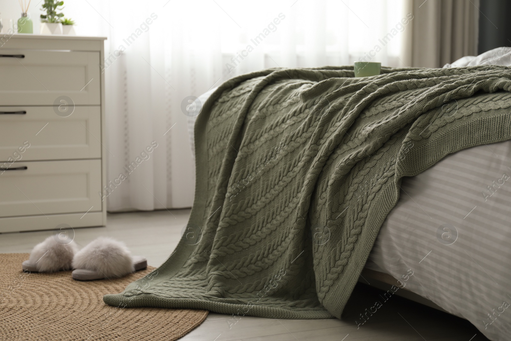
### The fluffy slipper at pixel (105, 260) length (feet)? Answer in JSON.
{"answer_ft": 0.8}

